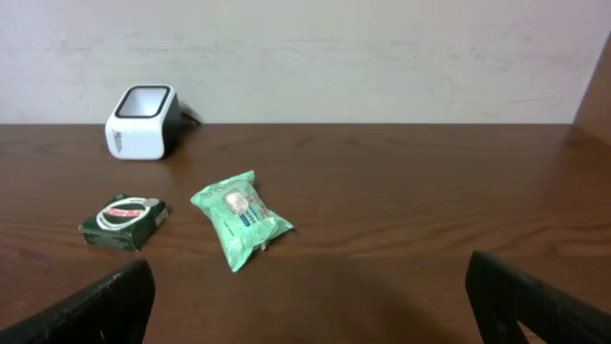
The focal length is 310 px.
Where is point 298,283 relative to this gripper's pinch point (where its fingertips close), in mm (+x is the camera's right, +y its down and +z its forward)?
(-4, 70, 193)

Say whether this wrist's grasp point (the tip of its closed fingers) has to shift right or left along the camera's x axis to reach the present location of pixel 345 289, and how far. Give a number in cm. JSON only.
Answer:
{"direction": "right", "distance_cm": 3.9}

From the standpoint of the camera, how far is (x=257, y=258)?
31.3 cm

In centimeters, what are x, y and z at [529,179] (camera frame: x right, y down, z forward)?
(33.0, 1.2, 44.6)

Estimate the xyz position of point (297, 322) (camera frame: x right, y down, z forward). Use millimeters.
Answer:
(-4, 125, 254)

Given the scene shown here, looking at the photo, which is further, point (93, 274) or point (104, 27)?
point (104, 27)

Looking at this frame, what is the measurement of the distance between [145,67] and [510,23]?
643mm

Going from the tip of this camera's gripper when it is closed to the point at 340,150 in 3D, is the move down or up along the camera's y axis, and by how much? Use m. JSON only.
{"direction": "up", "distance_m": 0.068}

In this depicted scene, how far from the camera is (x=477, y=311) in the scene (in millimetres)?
90

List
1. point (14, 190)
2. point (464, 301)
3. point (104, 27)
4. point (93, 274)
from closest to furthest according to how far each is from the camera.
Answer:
point (464, 301)
point (93, 274)
point (14, 190)
point (104, 27)

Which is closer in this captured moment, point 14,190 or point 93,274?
point 93,274

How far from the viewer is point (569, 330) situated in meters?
0.060

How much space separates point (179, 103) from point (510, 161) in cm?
55.7

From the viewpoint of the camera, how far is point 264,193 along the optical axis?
16.14 inches

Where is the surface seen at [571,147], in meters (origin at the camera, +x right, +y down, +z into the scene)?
(0.470, -0.040, 0.536)

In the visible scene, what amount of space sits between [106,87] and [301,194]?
440 mm

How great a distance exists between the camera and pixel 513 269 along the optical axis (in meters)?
0.078

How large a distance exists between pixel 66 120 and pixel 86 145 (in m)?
0.135

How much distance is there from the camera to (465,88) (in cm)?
58.2

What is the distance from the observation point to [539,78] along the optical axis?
0.576m

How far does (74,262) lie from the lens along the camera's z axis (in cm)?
30.7

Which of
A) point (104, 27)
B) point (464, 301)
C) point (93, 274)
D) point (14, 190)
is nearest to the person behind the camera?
point (464, 301)

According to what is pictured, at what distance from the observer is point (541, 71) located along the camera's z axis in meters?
0.569

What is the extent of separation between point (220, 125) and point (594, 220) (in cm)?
58.0

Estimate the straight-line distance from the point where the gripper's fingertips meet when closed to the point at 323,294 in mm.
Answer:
198

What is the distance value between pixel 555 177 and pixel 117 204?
1.939ft
